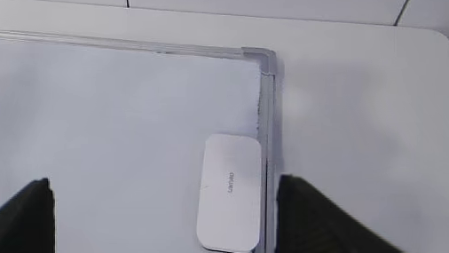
[request] What would you say the width of the eraser is?
(A) 63 millimetres (B) 19 millimetres (C) 34 millimetres (D) 10 millimetres
[reply] A
